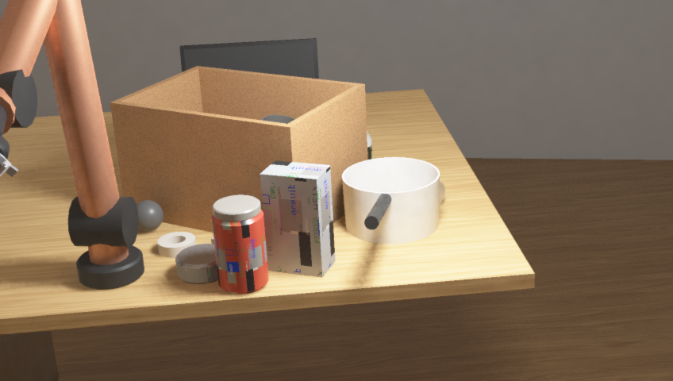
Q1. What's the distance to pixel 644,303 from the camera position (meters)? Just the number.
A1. 2.97

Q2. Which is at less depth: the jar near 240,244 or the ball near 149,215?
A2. jar

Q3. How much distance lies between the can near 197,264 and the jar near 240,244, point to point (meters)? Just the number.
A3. 0.10

